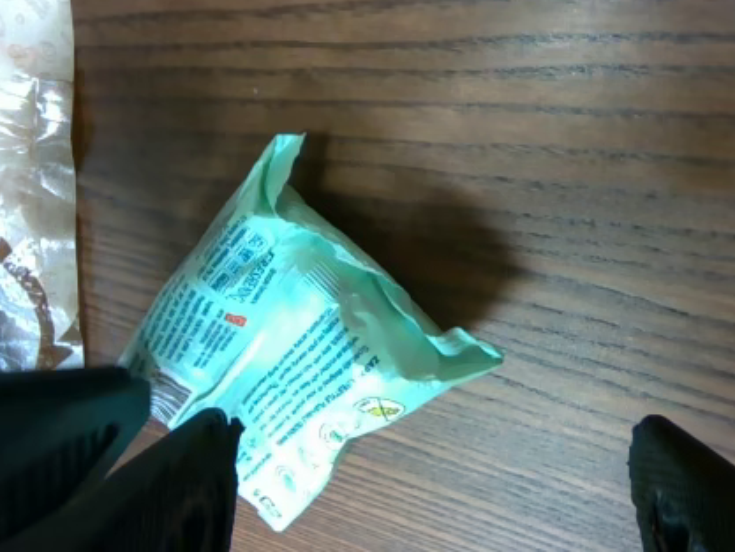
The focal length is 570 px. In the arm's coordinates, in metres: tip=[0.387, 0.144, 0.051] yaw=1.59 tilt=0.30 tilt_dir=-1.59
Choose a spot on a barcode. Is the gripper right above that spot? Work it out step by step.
Barcode: pixel (171, 394)
Where the gripper would land: (513, 281)
Error right in the image ≈ -0.101 m
Error up in the image ≈ -0.047 m
Image right, in the arm's axes = (cos(yaw), sin(yaw)) = (cos(1.59), sin(1.59)) = (-0.019, 1.000)
Image up, in the arm's axes = (-sin(yaw), cos(yaw)) = (-1.000, -0.019)
Move = error right × image right + error up × image up = -0.101 × (-0.019, 1.000) + (-0.047) × (-1.000, -0.019) = (0.049, -0.100) m
New position = tip + move = (0.387, 0.144) + (0.049, -0.100) = (0.436, 0.044) m
Length of the move = √(0.049² + (-0.100)²) = 0.111 m
Lined up (within 0.02 m)? 0.111 ≥ 0.02, so no
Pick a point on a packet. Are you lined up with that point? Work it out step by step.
Packet: pixel (284, 337)
Where the gripper would land: (513, 281)
Error right in the image ≈ -0.050 m
Error up in the image ≈ -0.010 m
Image right, in the arm's axes = (cos(yaw), sin(yaw)) = (cos(1.59), sin(1.59)) = (-0.019, 1.000)
Image up, in the arm's axes = (-sin(yaw), cos(yaw)) = (-1.000, -0.019)
Move = error right × image right + error up × image up = -0.050 × (-0.019, 1.000) + (-0.010) × (-1.000, -0.019) = (0.011, -0.050) m
New position = tip + move = (0.387, 0.144) + (0.011, -0.050) = (0.398, 0.094) m
Length of the move = √(0.011² + (-0.050)²) = 0.051 m
Lined up (within 0.02 m)? 0.051 ≥ 0.02, so no
